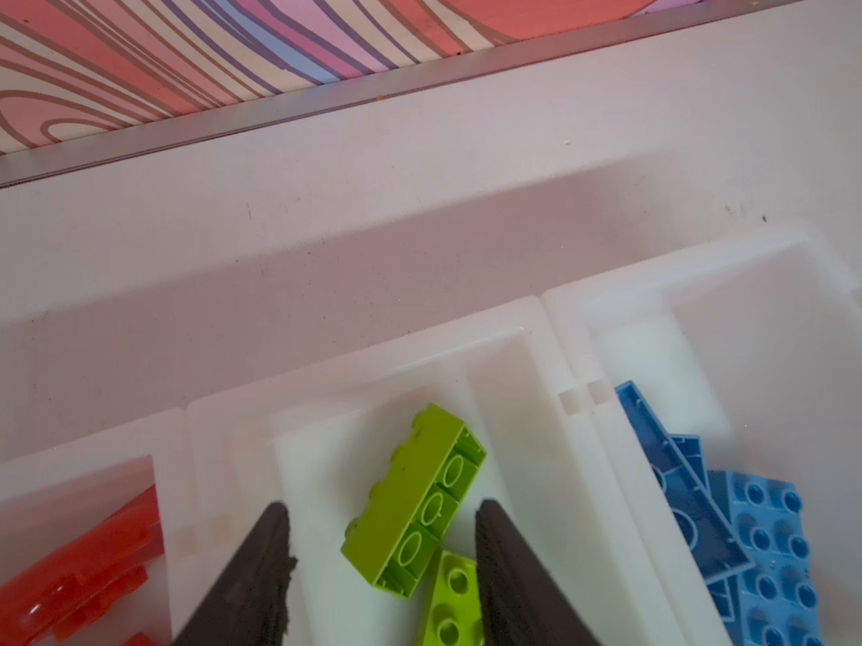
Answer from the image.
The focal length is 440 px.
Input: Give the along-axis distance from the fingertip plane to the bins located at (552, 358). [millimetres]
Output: 56 mm
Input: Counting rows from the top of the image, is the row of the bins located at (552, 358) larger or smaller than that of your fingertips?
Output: smaller
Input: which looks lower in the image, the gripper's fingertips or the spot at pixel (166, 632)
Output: the spot at pixel (166, 632)
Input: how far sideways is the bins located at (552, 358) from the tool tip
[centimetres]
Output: 5.7 cm to the right
